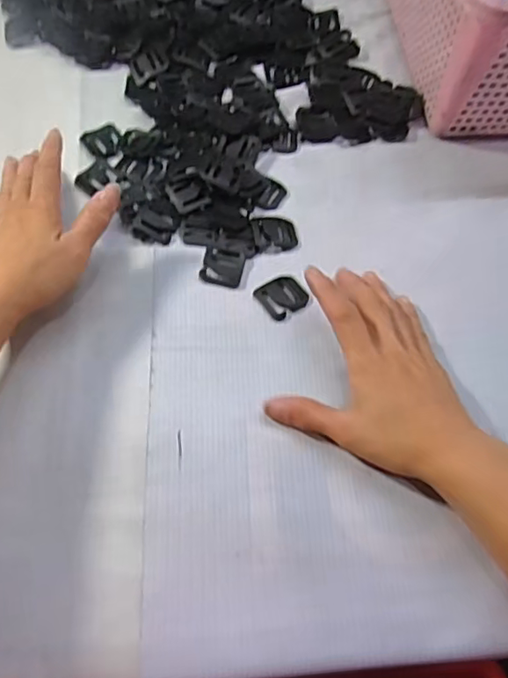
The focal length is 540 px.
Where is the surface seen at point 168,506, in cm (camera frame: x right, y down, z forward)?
(-5.2, 10.2, 31.9)

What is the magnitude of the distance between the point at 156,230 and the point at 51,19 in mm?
260

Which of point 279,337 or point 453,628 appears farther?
point 279,337

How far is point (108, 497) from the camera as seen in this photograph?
31.8cm

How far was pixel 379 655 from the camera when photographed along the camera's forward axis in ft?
0.956

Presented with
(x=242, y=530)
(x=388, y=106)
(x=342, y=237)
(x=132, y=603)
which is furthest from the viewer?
(x=388, y=106)

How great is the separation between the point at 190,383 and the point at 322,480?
0.352ft

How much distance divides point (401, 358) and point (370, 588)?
0.140m

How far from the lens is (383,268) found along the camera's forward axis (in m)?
0.429

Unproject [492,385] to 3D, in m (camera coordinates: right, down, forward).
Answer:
(0.161, 0.033, 0.383)

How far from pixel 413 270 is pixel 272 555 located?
0.782 ft

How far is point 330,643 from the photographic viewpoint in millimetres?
292

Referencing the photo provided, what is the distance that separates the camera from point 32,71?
50.6 cm

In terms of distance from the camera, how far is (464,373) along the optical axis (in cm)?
39.1

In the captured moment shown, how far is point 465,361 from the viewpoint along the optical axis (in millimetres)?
394

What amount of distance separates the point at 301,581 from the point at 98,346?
0.661 ft

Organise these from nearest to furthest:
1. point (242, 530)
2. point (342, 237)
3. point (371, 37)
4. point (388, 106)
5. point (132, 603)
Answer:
point (132, 603), point (242, 530), point (342, 237), point (388, 106), point (371, 37)

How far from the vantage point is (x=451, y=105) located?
1.541ft

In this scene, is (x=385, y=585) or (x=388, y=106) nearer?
(x=385, y=585)

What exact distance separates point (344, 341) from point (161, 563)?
6.97 inches

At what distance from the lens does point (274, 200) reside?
17.83 inches

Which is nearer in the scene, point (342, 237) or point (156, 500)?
point (156, 500)

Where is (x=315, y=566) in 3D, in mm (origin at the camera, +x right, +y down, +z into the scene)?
(36, 135, 312)
